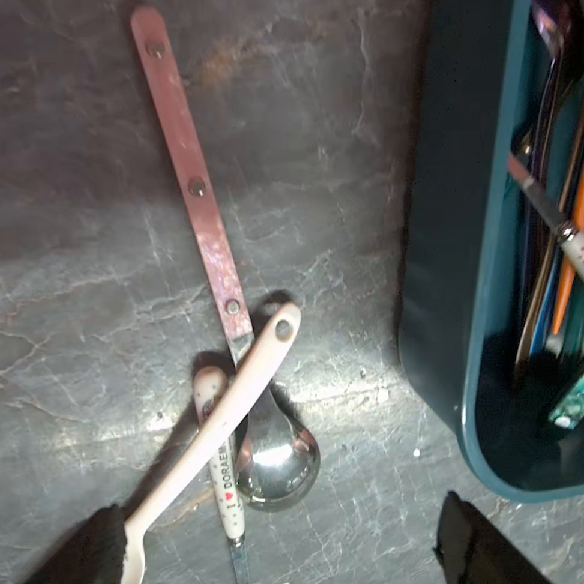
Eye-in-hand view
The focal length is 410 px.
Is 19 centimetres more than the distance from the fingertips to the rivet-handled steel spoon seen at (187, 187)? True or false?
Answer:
true
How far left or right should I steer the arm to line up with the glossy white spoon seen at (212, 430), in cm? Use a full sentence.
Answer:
The horizontal offset in the image from the tool tip to the glossy white spoon seen at (212, 430) is 3.0 centimetres left.
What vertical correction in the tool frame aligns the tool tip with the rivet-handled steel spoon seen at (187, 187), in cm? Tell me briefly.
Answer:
Move 5.3 centimetres up.
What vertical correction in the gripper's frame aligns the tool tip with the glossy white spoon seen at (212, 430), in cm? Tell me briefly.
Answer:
It's 3.5 centimetres down in the gripper's frame.
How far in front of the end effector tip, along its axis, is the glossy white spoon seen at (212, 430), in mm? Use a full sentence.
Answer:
Ignoring sideways offset, the glossy white spoon seen at (212, 430) is ahead of the fingertips along the approach axis by 64 millimetres.
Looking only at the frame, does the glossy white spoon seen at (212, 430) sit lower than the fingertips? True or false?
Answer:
False.
